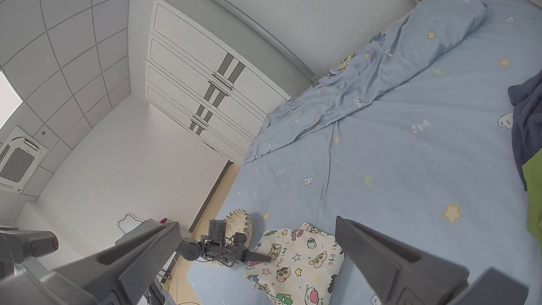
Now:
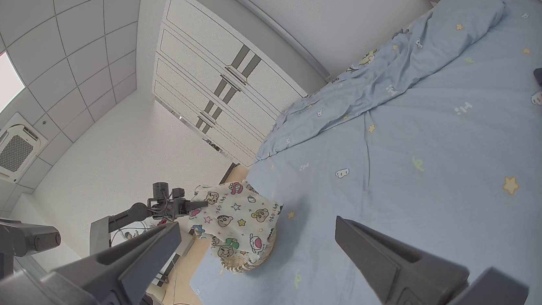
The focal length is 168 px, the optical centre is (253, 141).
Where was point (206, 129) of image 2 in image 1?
[199, 131]
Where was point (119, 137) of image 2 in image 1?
[117, 141]
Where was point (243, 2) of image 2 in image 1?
[228, 7]
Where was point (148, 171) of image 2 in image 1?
[148, 173]
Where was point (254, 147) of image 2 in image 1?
[245, 147]
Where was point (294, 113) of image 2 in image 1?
[277, 118]
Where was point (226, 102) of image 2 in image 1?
[215, 105]
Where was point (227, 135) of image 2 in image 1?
[219, 137]
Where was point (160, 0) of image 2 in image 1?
[148, 7]
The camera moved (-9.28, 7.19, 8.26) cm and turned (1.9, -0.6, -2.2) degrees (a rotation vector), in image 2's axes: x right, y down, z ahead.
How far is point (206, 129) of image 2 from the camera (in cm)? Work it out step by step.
Match in image 1: (199, 131)
Lens distortion: small
With the camera's turn undone = (199, 131) rotated by (-1.9, 0.6, 2.2) degrees = (201, 135)
Disparity in y = 135 − 129 = 6 px, too small to triangulate
Estimated depth ≈ 232.8 cm
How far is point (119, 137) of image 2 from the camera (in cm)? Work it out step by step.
Match in image 1: (117, 141)
Lens distortion: too large to triangulate
Estimated depth ≈ 292.9 cm
